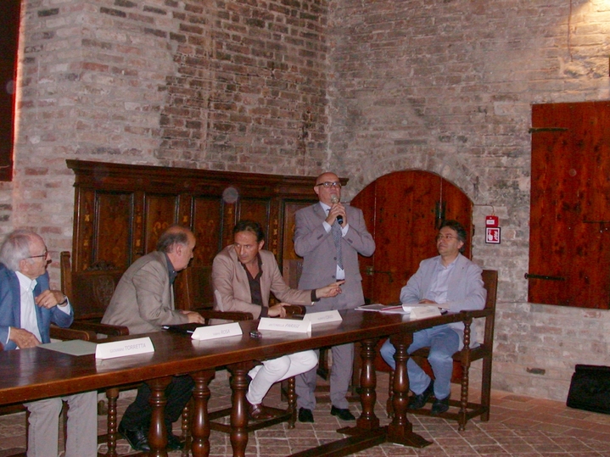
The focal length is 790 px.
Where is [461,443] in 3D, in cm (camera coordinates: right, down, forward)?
(102, 141, 520)

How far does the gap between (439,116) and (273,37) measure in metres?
1.67

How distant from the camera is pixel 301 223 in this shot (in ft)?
18.8

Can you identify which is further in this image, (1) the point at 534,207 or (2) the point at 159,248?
(1) the point at 534,207

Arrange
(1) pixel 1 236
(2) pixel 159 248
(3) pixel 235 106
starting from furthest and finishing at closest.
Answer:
(3) pixel 235 106, (1) pixel 1 236, (2) pixel 159 248

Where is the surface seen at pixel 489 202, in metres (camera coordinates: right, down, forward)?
(1.59, -0.23, 6.88)

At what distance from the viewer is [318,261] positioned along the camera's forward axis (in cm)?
568

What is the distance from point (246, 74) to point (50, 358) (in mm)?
4183

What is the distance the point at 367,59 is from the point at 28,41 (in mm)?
3148

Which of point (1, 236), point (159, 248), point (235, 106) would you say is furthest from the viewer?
point (235, 106)

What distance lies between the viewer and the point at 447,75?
713 cm

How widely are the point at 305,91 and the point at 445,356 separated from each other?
315cm

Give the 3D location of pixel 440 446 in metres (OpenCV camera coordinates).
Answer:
(0.87, 1.40, 5.12)

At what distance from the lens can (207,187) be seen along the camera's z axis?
663 centimetres

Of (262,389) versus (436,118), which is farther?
(436,118)

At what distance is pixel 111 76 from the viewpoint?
592 cm

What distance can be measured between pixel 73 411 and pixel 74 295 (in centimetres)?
136

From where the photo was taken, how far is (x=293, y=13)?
7.42m

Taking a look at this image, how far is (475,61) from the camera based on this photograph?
697cm

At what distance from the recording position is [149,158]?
20.6 ft

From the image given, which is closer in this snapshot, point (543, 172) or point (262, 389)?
point (262, 389)

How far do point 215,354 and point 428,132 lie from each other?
13.8 ft

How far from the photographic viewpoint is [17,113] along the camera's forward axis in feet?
19.3
